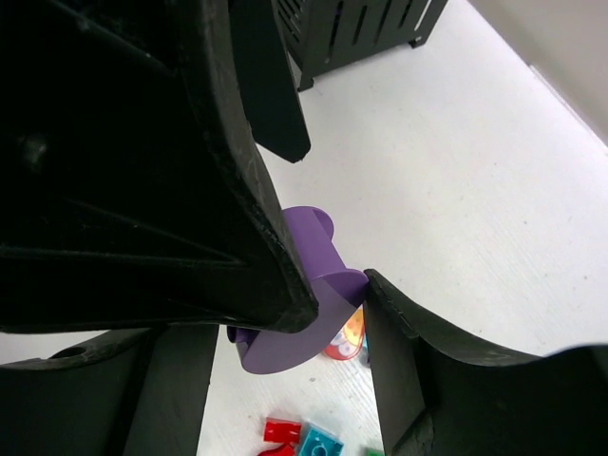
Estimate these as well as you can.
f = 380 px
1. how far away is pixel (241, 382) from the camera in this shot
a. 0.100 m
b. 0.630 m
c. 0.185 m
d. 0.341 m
d
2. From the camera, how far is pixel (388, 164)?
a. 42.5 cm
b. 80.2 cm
a
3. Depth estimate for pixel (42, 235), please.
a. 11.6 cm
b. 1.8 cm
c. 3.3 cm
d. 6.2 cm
d
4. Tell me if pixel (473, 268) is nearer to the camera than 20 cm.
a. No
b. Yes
a
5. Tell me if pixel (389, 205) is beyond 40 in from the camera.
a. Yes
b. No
b
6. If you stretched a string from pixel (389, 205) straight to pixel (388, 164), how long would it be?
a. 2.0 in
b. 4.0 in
a
